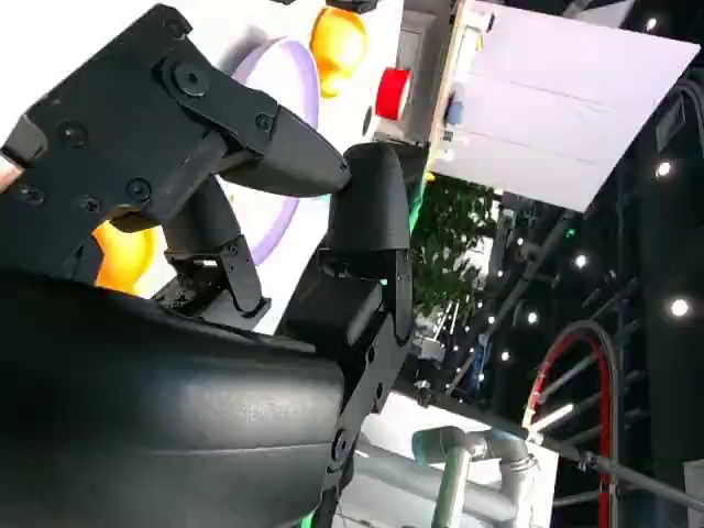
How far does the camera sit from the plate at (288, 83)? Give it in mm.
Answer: about 397 mm
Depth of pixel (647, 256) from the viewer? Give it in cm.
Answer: about 368.0 cm
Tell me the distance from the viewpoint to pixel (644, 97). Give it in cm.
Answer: about 212.9 cm
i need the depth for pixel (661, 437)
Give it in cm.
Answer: about 309.9 cm
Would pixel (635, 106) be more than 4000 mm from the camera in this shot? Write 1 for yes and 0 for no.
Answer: 0
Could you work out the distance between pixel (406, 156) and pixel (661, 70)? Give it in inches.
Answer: about 67.0 in
